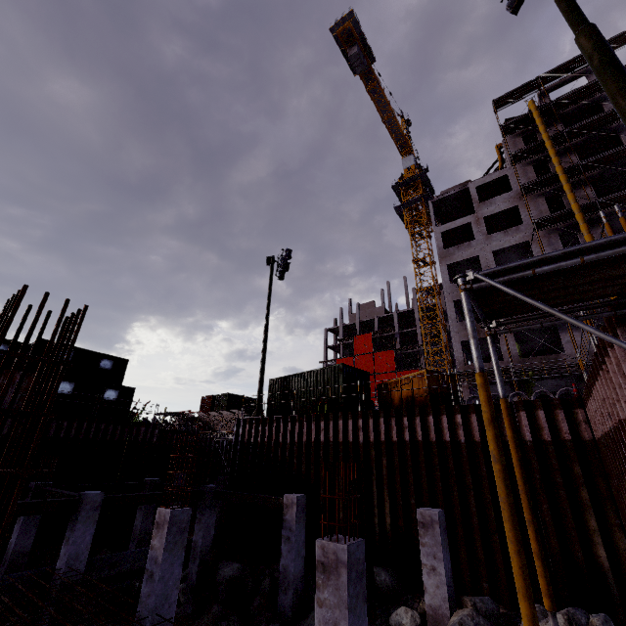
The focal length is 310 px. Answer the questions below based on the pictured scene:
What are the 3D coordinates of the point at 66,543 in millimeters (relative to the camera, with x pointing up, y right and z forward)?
(-7388, -7921, 10039)

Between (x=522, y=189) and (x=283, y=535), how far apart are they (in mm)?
31454

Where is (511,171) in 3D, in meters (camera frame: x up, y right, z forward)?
(13.75, 19.27, 30.45)

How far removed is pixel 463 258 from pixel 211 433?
29.6 meters

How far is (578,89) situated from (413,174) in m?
25.4

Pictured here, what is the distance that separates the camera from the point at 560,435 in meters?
9.69

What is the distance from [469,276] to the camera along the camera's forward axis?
10.5 ft

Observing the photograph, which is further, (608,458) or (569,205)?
(569,205)

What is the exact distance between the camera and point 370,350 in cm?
5756

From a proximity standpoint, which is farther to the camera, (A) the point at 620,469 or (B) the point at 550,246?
(B) the point at 550,246

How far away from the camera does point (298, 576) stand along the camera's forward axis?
10.6m

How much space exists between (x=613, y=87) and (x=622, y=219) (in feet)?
9.51

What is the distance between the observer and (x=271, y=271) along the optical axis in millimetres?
22328

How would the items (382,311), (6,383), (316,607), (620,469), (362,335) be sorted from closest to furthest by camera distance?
(6,383) → (316,607) → (620,469) → (362,335) → (382,311)

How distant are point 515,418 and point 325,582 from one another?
28.3 ft

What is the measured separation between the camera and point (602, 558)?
27.1ft

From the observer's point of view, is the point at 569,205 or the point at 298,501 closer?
the point at 298,501

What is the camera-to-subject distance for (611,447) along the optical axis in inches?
276

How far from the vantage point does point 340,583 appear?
4.90 m

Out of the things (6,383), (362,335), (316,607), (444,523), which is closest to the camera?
(6,383)

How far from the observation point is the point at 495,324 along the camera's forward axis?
427 cm

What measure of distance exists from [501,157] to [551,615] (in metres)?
39.4

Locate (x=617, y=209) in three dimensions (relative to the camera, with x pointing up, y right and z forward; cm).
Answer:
(144, 426, 438)
